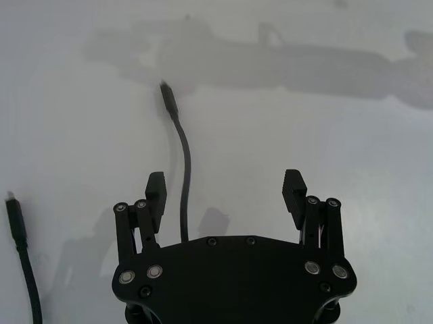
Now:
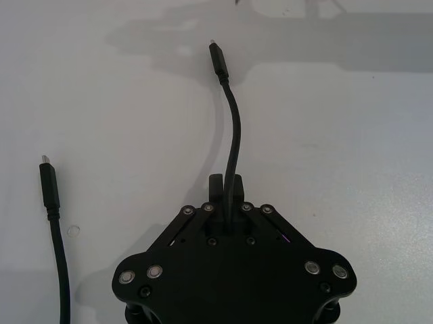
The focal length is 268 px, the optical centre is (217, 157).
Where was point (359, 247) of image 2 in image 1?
hidden
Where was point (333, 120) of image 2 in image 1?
[266, 149]
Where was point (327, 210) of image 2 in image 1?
[260, 226]
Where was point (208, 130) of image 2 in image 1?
[161, 160]
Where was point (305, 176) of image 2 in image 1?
[243, 198]
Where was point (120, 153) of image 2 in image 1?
[82, 184]
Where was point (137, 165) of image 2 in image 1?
[98, 194]
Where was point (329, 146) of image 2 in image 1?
[262, 172]
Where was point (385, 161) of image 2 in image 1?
[307, 182]
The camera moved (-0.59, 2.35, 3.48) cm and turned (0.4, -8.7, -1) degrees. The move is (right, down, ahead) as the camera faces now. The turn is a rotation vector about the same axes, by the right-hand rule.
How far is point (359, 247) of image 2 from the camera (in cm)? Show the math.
In image 1: hidden, so can't triangulate
Depth: about 16.7 cm
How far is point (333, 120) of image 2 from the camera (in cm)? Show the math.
In image 1: (266, 149)
Lens distortion: small
Corrected for the turn = (266, 149) rotated by (-0.4, 8.7, 1) degrees = (310, 152)
Shift in y = 152 - 120 = 32 px
Pixels from centre = 152 - 157 = -5 px
Depth = (focal length * move down - pixels from centre * move ahead) / shift = (268 * 2.35 - (-5) * 3.48) / 32 = (629.8 - (-17.4)) / 32 = 647.2 / 32 = 20.2 cm
